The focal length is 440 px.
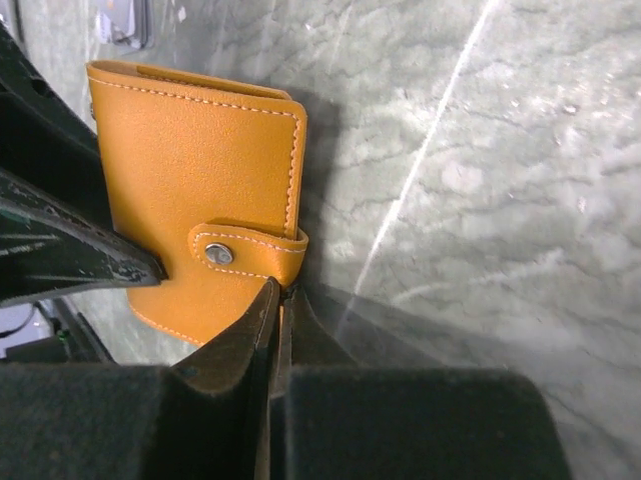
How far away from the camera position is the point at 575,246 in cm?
8.6

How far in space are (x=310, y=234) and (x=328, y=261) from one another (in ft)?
0.037

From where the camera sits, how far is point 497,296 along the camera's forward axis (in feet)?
0.325

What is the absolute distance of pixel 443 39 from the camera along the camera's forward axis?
0.325 feet

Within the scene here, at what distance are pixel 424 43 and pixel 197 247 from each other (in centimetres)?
9.1

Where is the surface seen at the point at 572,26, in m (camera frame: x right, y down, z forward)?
(0.046, -0.039, 0.080)

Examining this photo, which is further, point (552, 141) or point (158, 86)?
point (158, 86)

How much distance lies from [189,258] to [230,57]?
0.078 metres

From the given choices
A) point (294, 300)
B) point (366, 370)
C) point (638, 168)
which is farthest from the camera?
point (294, 300)

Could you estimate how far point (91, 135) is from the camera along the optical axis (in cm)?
16.7

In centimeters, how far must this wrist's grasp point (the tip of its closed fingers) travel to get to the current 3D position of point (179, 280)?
4.0

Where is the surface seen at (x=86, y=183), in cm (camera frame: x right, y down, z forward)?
(-9.1, -2.2, 16.5)

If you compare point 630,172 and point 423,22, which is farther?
point 423,22

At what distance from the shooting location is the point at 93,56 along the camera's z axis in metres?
0.287

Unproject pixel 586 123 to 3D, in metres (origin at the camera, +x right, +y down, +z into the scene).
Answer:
(0.049, -0.021, 0.081)

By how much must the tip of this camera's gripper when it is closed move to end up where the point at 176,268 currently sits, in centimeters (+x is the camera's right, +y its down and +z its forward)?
(-3.9, -0.8, 0.5)

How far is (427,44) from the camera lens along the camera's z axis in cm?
10.2

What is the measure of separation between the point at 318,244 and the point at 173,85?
2.54 inches

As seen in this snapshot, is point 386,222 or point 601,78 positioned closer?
point 601,78

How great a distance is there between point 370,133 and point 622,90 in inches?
2.27

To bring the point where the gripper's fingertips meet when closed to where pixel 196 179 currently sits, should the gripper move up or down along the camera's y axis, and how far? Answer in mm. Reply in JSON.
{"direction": "up", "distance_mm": 37}

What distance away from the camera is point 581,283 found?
86mm

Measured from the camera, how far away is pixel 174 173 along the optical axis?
13.3 centimetres

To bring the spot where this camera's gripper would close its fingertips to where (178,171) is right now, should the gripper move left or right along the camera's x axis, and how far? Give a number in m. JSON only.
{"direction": "left", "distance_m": 0.031}

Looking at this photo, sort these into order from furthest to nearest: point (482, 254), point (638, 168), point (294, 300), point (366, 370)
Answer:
point (294, 300)
point (482, 254)
point (638, 168)
point (366, 370)

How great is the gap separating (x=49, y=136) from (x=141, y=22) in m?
0.087

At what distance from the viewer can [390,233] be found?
0.119 meters
